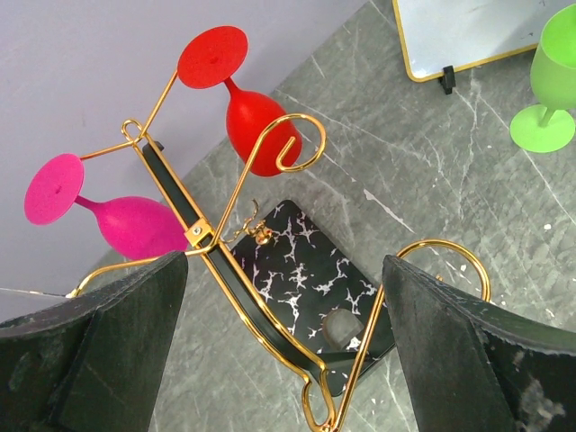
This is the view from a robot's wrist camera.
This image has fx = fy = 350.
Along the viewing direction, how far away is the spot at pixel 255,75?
61.6 centimeters

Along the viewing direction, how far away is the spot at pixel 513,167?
47.0 centimeters

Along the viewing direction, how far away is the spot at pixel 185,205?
28.8 centimeters

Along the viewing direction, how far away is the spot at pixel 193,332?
55.9 centimeters

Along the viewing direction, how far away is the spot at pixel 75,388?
7.4 centimeters

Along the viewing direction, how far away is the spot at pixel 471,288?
44.3 centimeters

